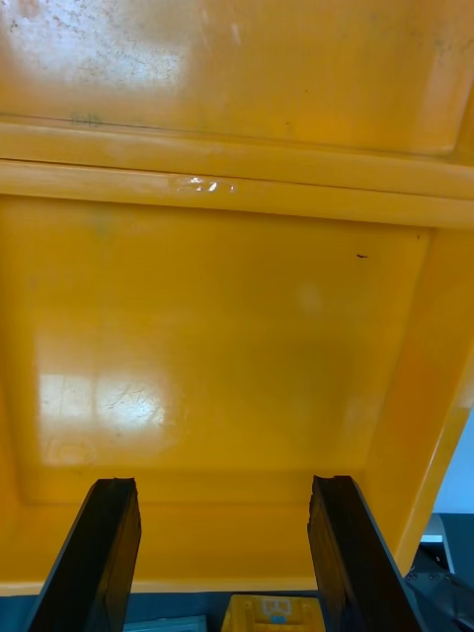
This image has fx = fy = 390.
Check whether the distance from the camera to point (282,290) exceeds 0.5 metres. Nope
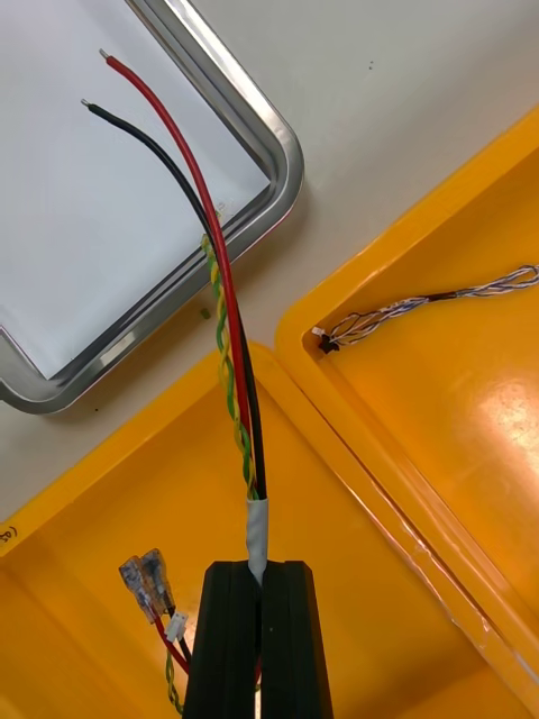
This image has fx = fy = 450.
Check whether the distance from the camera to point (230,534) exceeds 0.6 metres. Nope
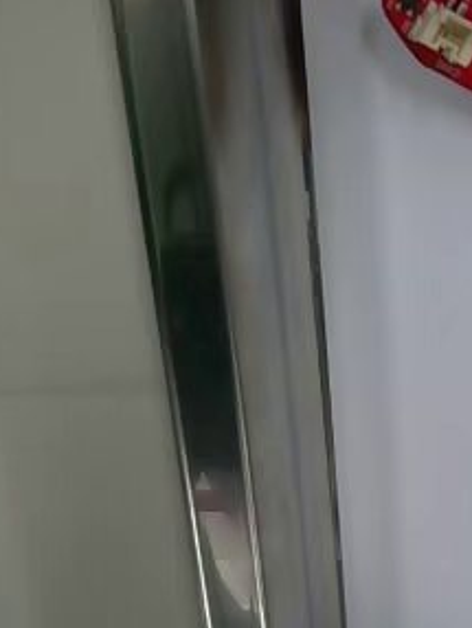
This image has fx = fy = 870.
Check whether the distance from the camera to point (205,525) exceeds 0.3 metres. Nope
